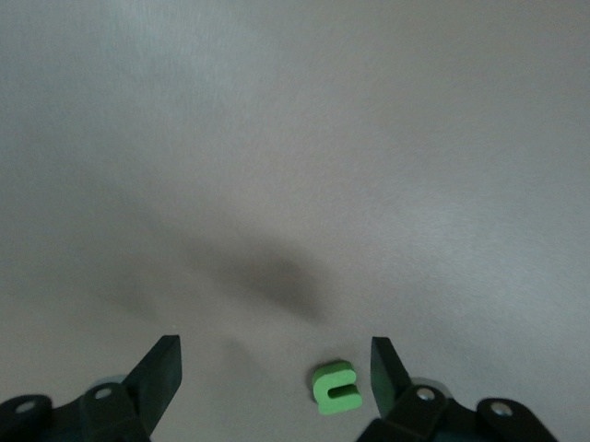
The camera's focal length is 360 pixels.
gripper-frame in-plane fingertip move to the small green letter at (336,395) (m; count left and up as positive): -0.031, -0.032
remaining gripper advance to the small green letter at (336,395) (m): 0.024
